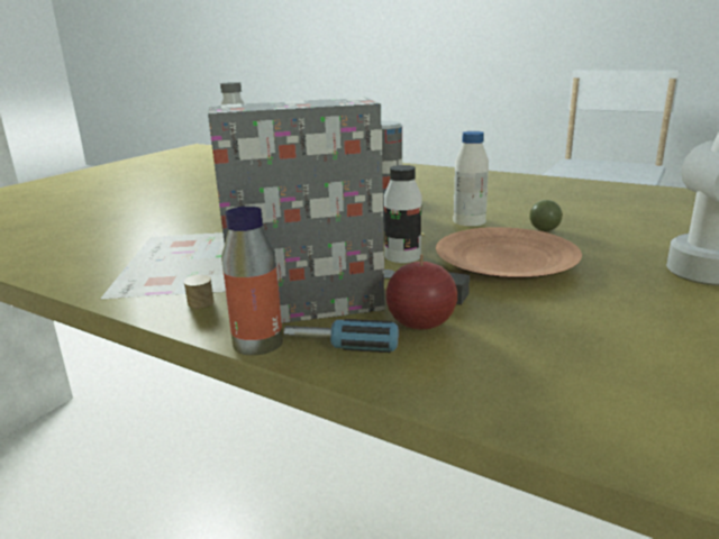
Q: Kindly provide the distance between the plate near (x=508, y=252) and the bottle near (x=251, y=283). I need it in mm. Answer in JSON.
A: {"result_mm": 357}
Q: Which is the closer of the two, the plate near (x=508, y=252) or the cylinder near (x=199, y=291)? Answer in JSON.
A: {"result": "cylinder"}
Q: Give me the range from the camera to point (x=545, y=447). I need it in mm. Answer in JSON.
A: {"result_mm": 384}
